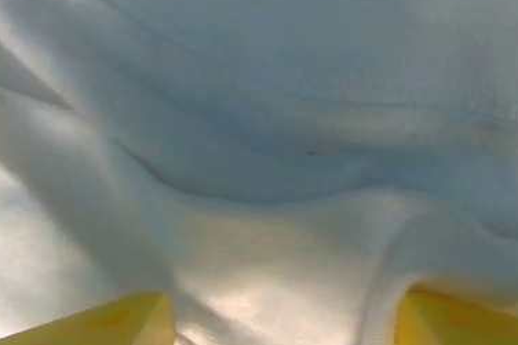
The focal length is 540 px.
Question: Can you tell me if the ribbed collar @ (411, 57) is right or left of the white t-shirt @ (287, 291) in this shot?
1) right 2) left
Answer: 1

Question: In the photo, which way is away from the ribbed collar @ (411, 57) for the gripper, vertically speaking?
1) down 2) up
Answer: 1

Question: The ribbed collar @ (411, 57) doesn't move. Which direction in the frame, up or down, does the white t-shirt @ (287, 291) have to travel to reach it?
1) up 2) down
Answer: 1

